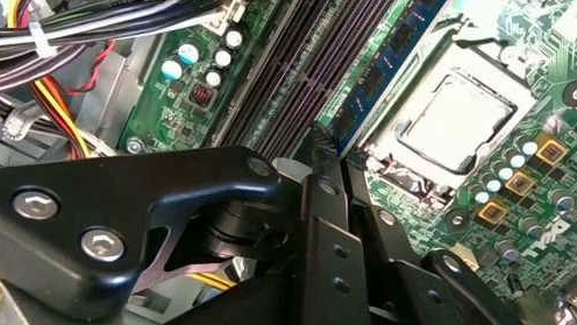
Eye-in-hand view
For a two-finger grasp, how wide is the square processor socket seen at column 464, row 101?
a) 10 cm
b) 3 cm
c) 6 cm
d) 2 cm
c) 6 cm
